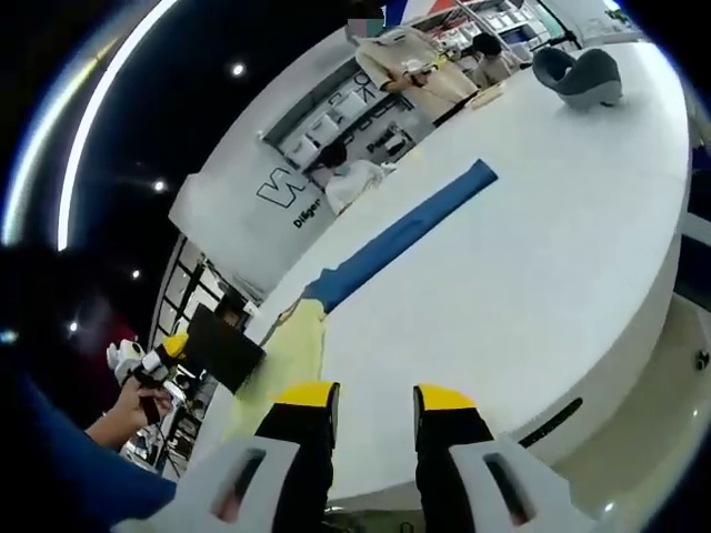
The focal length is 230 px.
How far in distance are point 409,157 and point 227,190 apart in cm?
260.6

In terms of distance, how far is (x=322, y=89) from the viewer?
74.51 inches

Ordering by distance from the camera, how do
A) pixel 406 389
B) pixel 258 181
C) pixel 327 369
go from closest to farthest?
pixel 406 389 < pixel 327 369 < pixel 258 181

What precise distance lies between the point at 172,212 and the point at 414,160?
11.098 feet

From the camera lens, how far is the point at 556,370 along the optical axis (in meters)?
0.075

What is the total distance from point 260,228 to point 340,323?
2.882m

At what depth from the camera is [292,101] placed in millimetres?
2154

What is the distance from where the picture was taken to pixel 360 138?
244.4 centimetres

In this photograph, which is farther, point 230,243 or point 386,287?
point 230,243

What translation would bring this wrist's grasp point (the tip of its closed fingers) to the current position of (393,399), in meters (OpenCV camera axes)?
(0.005, 0.025, 0.014)

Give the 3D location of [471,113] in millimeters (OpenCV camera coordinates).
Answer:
(367, -595, 636)

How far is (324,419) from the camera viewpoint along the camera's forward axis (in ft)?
0.235

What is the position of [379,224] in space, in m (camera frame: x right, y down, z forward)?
(0.020, -0.109, 0.469)

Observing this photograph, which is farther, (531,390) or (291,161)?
(291,161)

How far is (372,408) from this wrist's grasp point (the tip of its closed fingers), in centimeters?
4.3

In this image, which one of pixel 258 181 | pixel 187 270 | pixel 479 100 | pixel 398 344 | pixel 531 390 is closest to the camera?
pixel 531 390

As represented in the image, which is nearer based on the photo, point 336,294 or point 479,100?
point 336,294

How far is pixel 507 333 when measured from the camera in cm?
11.1

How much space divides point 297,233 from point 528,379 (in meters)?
3.027

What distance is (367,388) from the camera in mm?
169

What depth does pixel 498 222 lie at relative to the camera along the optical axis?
0.590ft

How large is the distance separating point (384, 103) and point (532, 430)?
120.52 inches

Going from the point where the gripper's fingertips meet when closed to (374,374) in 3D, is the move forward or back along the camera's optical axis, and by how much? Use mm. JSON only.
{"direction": "forward", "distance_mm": 47}

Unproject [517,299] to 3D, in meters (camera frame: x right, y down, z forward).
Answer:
(0.087, 0.012, 0.120)

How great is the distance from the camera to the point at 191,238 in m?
2.507

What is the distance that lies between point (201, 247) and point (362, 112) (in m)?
2.601

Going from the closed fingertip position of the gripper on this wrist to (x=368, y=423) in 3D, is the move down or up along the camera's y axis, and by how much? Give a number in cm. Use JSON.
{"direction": "down", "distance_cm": 4.5}
